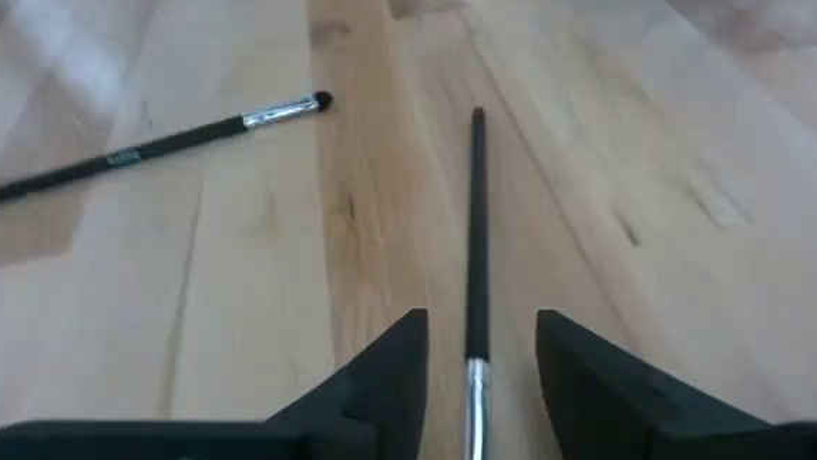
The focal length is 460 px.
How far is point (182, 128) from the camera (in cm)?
19.5
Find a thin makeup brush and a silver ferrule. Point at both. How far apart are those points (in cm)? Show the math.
Thin makeup brush: pixel (312, 103), depth ≈ 19.5 cm
Silver ferrule: pixel (283, 113), depth ≈ 19.4 cm
Difference in the image plane ≈ 1.2 cm
Depth difference = 19.5 - 19.4 = 0.1 cm
Straight-line distance = sqrt(difference in the image plane^2 + depth difference^2) = sqrt(1.2^2 + 0.1^2) = 1.2 cm
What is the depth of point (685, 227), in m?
0.143
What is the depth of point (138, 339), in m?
0.135
